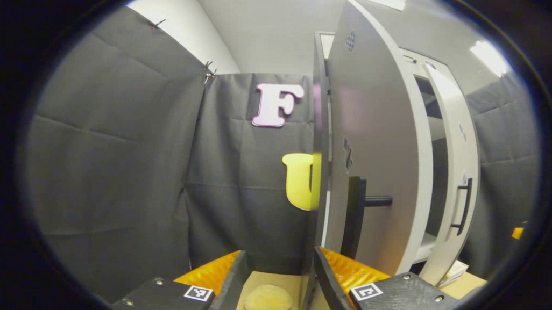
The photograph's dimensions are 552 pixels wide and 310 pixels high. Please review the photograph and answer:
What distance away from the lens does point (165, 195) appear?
0.68 metres

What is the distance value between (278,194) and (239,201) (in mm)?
200

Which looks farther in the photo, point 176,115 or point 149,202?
point 176,115

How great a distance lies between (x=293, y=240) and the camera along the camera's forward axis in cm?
75.2

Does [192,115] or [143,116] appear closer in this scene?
[143,116]

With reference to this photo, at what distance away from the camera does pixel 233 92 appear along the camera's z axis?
1.04 metres

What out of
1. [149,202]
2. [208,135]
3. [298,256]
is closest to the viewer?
[149,202]

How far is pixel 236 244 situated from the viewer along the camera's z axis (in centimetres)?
75.9

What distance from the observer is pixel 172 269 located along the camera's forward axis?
21.89 inches

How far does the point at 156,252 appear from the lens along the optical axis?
51.4 centimetres

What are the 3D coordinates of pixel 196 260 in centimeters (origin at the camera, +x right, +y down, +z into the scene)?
(-46.0, 66.9, 72.1)

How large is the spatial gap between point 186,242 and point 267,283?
49.3 cm

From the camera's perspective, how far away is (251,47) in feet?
7.39

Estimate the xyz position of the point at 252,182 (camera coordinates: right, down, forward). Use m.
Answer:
(-0.116, 0.153, 0.831)

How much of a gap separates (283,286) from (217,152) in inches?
35.03

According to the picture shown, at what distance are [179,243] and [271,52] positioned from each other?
309.5 centimetres

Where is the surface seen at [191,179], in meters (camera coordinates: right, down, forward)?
(-0.459, 0.146, 0.847)

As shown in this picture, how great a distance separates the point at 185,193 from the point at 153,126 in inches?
17.24

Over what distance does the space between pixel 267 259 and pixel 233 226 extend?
0.28 metres

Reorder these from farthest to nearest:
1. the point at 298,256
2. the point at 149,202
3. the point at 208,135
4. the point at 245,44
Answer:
the point at 245,44, the point at 208,135, the point at 298,256, the point at 149,202

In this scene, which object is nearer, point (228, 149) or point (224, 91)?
point (228, 149)

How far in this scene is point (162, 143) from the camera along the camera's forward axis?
70.3 centimetres

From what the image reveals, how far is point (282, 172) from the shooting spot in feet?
2.75
